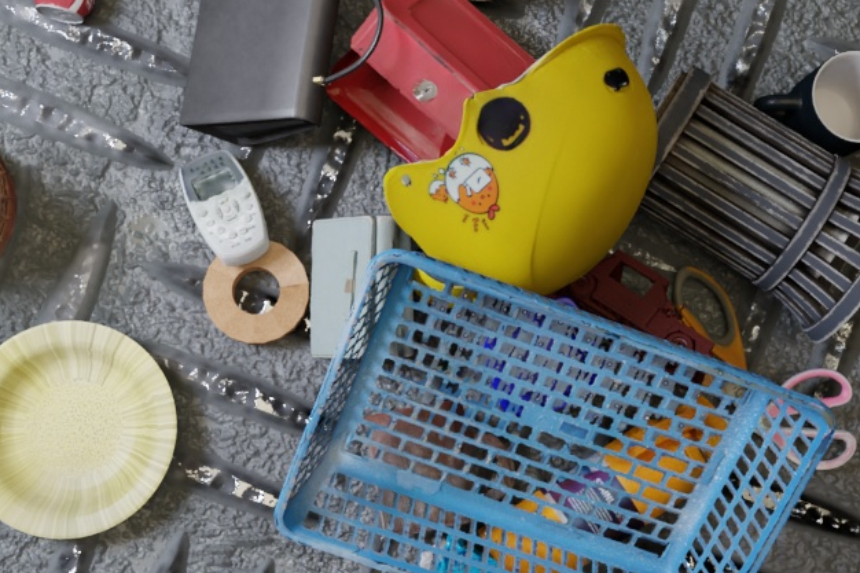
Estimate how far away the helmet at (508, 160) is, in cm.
101.1
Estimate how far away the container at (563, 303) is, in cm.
110.0
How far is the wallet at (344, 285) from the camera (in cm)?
110.4
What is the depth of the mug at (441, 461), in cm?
109.2
